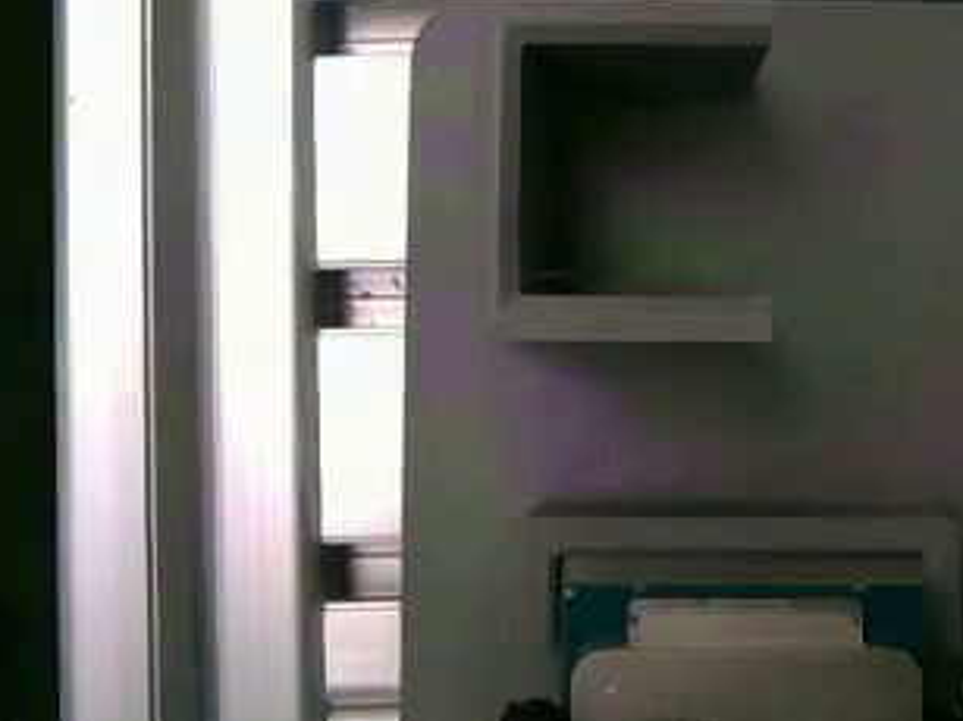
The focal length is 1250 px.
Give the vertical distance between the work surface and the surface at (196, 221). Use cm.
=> Roughly 0.0 cm
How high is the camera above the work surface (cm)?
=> Roughly 18.3 cm
